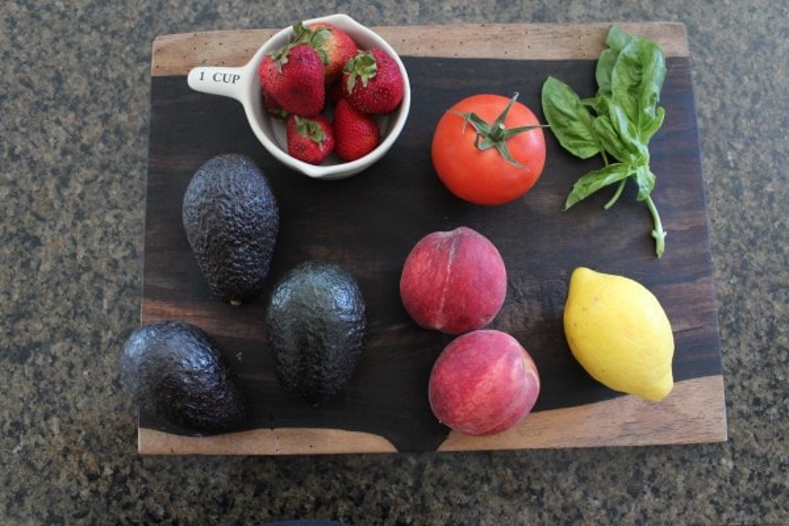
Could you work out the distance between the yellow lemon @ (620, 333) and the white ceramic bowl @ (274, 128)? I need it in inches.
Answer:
They're about 10.3 inches apart.
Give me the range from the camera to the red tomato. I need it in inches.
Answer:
26.2 inches from the camera.
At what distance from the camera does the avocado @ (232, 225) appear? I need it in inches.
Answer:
Its depth is about 26.3 inches.
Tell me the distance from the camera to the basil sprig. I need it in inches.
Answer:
Somewhere near 28.1 inches.
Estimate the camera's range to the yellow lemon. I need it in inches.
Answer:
Looks like 26.1 inches.
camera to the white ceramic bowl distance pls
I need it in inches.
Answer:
Its depth is about 27.8 inches.
